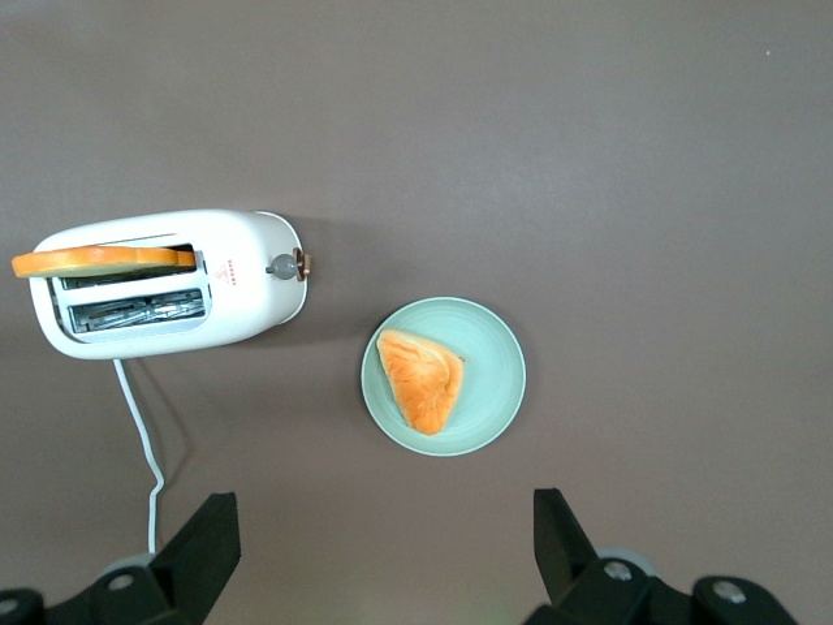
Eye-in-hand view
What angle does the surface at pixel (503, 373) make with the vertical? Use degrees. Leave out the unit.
83

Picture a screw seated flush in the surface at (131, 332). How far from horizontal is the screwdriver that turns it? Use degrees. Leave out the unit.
60

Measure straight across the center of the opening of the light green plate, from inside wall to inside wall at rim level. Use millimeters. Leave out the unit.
183

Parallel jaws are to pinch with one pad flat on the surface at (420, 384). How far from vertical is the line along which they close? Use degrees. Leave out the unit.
9

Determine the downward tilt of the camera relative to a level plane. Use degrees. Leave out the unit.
82

